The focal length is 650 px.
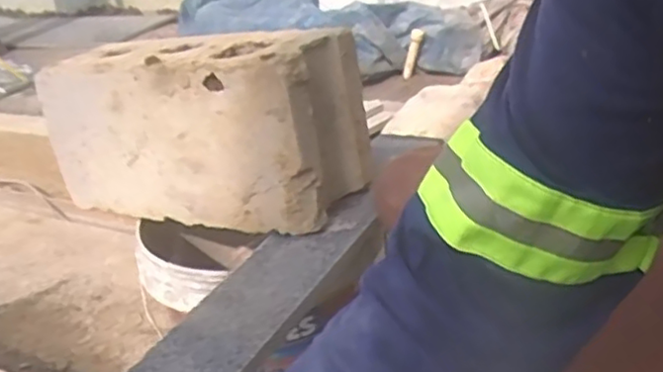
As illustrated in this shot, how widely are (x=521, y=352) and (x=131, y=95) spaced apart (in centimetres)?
54.1

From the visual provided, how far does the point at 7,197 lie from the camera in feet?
6.752

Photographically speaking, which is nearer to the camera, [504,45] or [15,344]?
[15,344]

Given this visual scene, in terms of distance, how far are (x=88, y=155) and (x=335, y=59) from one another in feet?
1.118

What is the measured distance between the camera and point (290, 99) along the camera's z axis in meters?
0.622

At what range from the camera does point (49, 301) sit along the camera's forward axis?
1.223m

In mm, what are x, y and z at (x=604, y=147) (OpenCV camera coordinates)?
(120, -17, 288)

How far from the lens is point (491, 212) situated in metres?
0.307

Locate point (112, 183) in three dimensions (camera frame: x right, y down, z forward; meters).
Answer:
(-0.271, -0.003, 0.808)

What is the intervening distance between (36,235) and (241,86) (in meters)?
1.069

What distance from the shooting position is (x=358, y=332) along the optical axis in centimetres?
32.1

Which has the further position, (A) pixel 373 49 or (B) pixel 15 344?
(A) pixel 373 49

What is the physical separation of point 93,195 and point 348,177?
0.338 metres

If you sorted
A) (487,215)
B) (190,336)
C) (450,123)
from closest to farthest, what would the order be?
1. (487,215)
2. (190,336)
3. (450,123)

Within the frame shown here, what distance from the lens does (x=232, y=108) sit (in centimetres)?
66.1

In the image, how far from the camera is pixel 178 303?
2.372 ft

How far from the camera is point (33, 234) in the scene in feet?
4.955

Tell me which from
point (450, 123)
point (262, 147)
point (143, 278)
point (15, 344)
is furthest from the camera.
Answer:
point (450, 123)

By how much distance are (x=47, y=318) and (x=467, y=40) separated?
1396 millimetres

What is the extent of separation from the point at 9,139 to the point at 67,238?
810mm

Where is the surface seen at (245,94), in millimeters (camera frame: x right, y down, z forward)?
(-84, -90, 642)

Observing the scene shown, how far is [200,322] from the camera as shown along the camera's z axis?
0.586 metres

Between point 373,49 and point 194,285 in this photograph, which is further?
point 373,49
